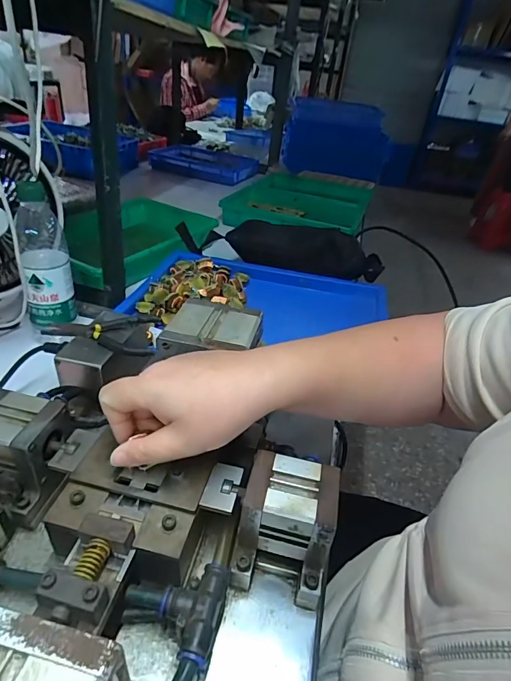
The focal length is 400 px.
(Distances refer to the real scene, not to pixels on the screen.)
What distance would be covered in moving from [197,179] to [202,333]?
1.130 metres

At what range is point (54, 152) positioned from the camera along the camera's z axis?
1047 mm

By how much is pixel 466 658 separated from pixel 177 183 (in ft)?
4.636

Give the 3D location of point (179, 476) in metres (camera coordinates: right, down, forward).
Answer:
(-0.059, 0.106, 0.314)

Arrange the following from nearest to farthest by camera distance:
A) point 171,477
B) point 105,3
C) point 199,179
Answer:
1. point 171,477
2. point 105,3
3. point 199,179

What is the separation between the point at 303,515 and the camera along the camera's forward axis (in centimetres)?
27.6

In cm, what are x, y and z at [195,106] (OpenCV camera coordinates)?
(-36.6, -141.7, 244.7)

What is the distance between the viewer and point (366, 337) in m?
0.354

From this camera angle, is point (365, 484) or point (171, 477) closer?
point (171, 477)

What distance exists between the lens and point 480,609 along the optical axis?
7.23 inches

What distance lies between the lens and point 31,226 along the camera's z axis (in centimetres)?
52.8

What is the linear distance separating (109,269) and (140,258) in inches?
3.98

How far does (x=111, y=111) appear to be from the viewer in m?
0.494

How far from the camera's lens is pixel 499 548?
0.196 m

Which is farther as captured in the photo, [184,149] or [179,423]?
[184,149]

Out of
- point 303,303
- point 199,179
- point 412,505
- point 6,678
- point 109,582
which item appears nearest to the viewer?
point 6,678

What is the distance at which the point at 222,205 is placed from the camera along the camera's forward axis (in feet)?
3.459

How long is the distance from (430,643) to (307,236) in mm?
709

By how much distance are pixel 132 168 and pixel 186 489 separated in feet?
4.641

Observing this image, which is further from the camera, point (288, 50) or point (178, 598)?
point (288, 50)

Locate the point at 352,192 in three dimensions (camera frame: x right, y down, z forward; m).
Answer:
(0.334, -0.508, 1.388)

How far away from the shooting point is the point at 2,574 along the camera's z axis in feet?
0.924

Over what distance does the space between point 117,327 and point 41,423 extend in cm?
16.6
